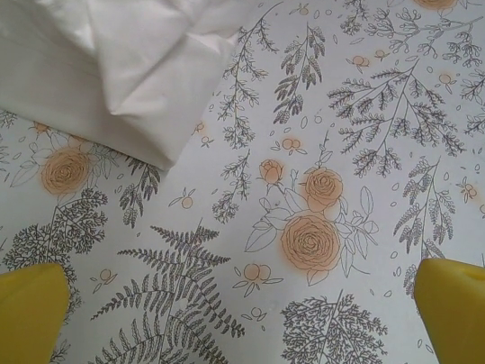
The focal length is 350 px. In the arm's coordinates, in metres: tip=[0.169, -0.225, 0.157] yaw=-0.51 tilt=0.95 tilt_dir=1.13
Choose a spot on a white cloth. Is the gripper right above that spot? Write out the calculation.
White cloth: pixel (107, 45)
Spot straight below the gripper: (263, 312)
Gap right in the picture ≈ -0.077 m
Gap up in the picture ≈ 0.132 m
Picture right, in the arm's axes = (cos(yaw), sin(yaw)) = (cos(-0.51), sin(-0.51)) = (0.873, -0.488)
Picture up, in the arm's axes = (-sin(yaw), cos(yaw)) = (0.488, 0.873)
Move = gap right × picture right + gap up × picture up = -0.077 × (0.873, -0.488) + 0.132 × (0.488, 0.873) = (-0.003, 0.153) m
Goal = tip + move = (0.169, -0.225) + (-0.003, 0.153) = (0.166, -0.072) m
Distance to move = √((-0.003)² + 0.153²) = 0.153 m
Lined up (within 0.02 m)? 0.153 ≥ 0.02, so no
